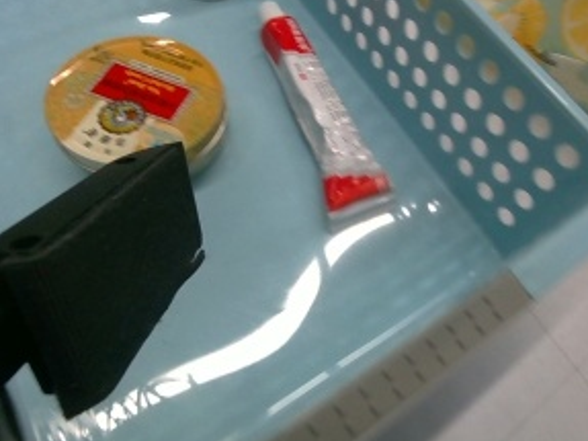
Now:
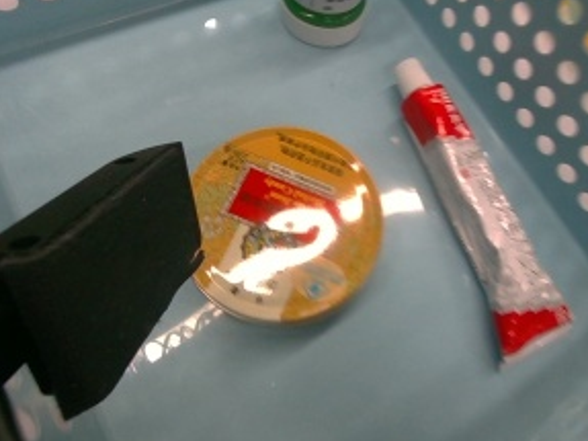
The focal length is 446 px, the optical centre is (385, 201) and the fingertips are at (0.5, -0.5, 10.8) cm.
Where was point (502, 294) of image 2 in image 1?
[327, 162]
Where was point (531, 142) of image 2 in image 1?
[368, 60]
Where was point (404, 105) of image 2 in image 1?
[262, 34]
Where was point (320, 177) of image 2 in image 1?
[173, 71]
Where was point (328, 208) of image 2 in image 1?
[177, 91]
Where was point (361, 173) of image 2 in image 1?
[209, 69]
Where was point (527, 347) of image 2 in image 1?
[349, 206]
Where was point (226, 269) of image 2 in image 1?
[82, 129]
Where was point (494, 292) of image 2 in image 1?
[322, 161]
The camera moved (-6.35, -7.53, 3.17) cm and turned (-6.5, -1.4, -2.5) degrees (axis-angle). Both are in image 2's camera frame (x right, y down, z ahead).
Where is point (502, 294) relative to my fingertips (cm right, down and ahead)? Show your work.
In image 1: (327, 162)
Lens distortion: small
With the camera's turn undone = (327, 162) rotated by (6.5, 1.4, 2.5) degrees = (340, 108)
Parallax in y = 108 - 294 = -186 px
Pixels from centre = 108 - 201 = -93 px
Depth = (focal length × move down - pixels from centre × move ahead) / parallax = (446 × (-7.53) - (-93) × 3.17) / (-186) = (-3358.38 - (-294.81)) / (-186) = -3063.57 / (-186) = 16.5 cm
Right of the camera = (x - centre x) × depth / focal length = (502 - 385) × 16.5 / 446 = 4.3 cm
Down from the camera = (y - centre y) × depth / focal length = (294 - 201) × 16.5 / 446 = 3.4 cm
From the fingertips = (right, down, depth) - fingertips = (4.3, 3.4, 16.5) - (0.5, -0.5, 10.8) = (3.8, 3.9, 5.7) cm
Between the fingers? no
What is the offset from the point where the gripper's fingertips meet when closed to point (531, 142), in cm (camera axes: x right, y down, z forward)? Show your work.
In image 1: (368, 60)
Lens distortion: small
With the camera's turn undone = (368, 60) rotated by (6.5, 1.4, 2.5) degrees = (386, 2)
Parallax in x = 386 - 531 = -145 px
Pixels from centre = 386 - 385 = 1 px
Depth = (focal length × move right - pixels from centre × move ahead) / parallax = (446 × (-6.35) - 1 × 3.17) / (-145) = (-2832.1 - 3.17) / (-145) = -2835.27 / (-145) = 19.6 cm
Right of the camera = (x - centre x) × depth / focal length = (531 - 385) × 19.6 / 446 = 6.4 cm
Down from the camera = (y - centre y) × depth / focal length = (142 - 201) × 19.6 / 446 = -2.6 cm
From the fingertips = (right, down, depth) - fingertips = (6.4, -2.6, 19.6) - (0.5, -0.5, 10.8) = (5.9, -2.1, 8.8) cm
Between the fingers? no
